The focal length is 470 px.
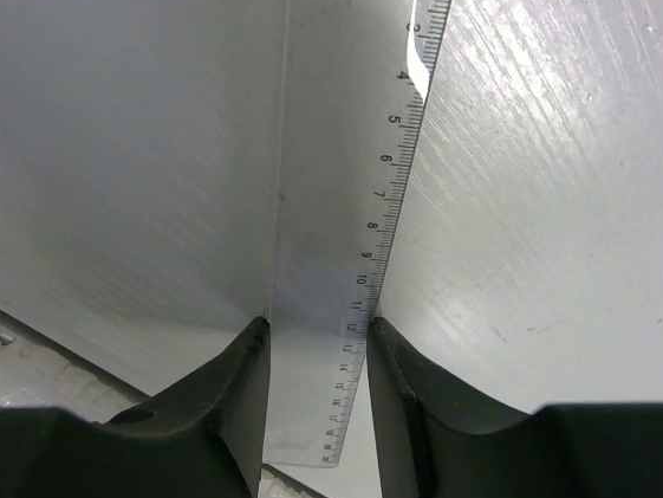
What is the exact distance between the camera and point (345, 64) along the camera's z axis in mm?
100

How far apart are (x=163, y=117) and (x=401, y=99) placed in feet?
0.181

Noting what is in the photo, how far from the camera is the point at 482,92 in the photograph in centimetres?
10.4

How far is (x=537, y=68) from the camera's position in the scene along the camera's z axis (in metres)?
0.101

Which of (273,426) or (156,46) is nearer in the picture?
(156,46)

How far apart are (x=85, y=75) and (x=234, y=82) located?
3.3 centimetres

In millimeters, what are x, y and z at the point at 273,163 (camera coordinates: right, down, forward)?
(-14, -21, 115)

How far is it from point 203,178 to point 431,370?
0.072 m

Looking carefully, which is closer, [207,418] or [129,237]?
[207,418]

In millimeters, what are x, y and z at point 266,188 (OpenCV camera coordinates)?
(-17, -15, 119)

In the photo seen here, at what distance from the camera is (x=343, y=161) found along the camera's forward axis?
114 mm

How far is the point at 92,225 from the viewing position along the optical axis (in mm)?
127

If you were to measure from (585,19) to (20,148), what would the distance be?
0.434 feet

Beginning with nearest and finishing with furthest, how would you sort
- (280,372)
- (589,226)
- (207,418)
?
(207,418), (589,226), (280,372)

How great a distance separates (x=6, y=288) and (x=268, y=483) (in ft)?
0.431

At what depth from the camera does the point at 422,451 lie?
70mm

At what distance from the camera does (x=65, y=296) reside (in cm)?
14.3

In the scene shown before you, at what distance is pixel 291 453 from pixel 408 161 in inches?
5.40

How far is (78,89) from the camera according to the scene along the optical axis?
10.5cm

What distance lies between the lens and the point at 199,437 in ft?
0.203

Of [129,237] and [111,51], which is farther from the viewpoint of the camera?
[129,237]

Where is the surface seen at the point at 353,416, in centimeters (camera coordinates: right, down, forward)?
(0.9, 6.4, 17.6)

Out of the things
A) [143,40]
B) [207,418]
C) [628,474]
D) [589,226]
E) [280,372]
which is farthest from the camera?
[280,372]
